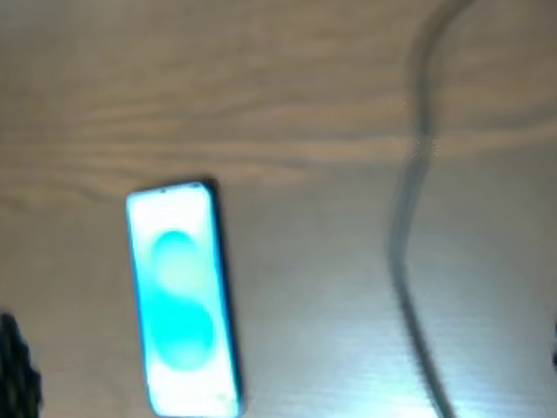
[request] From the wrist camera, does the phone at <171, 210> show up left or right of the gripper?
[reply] left
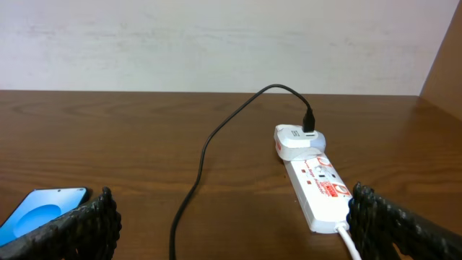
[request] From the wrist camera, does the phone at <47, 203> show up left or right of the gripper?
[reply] left
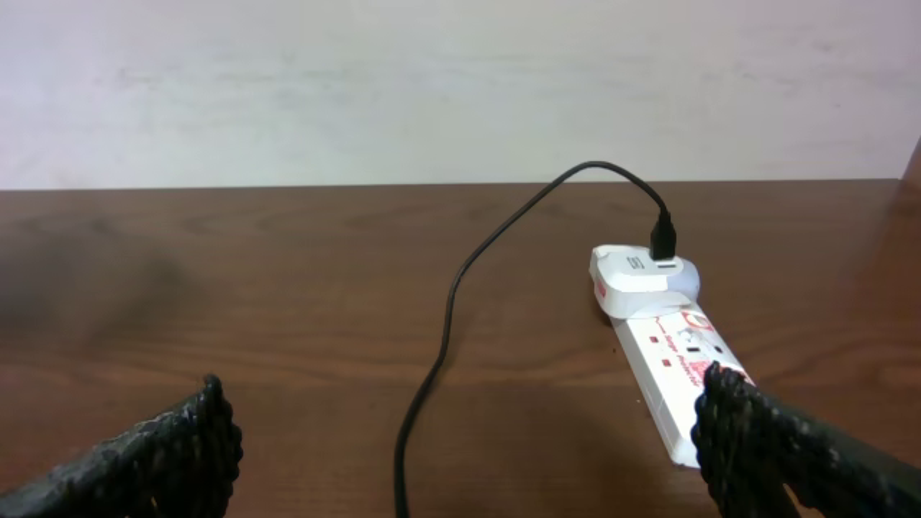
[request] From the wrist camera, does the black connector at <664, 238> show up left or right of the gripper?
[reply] right
